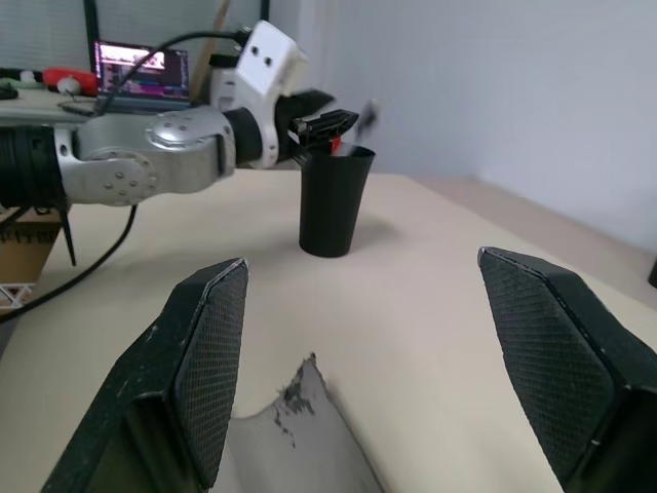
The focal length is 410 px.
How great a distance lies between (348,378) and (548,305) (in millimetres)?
229

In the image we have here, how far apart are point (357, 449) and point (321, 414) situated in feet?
0.103

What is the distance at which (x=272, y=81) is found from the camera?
1.051ft

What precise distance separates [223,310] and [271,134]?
289 mm

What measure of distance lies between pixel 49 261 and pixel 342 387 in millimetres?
294

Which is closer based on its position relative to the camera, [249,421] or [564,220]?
[249,421]

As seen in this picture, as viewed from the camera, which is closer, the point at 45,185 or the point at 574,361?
the point at 574,361

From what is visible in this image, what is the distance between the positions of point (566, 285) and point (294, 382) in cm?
19.8

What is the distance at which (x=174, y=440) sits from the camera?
0.061 meters

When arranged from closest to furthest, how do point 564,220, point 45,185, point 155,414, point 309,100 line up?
point 155,414
point 45,185
point 309,100
point 564,220

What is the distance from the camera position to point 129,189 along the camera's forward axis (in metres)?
0.306

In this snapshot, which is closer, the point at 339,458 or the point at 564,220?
the point at 339,458

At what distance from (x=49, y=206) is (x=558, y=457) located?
0.338 metres

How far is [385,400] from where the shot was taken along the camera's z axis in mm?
270

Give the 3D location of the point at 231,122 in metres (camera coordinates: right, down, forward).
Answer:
(-0.078, -0.102, 0.337)

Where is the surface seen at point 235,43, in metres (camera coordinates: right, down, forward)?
(-0.079, -0.178, 0.358)

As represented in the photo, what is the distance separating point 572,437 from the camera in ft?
0.217

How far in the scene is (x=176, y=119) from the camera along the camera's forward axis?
32.0 cm

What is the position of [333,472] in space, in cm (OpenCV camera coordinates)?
(0.4, 11.4, 20.3)

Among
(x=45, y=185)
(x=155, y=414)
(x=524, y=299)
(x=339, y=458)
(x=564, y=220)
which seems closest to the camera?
(x=155, y=414)

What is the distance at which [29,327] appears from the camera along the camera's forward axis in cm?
29.2

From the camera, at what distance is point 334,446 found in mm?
208

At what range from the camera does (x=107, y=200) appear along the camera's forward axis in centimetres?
30.9
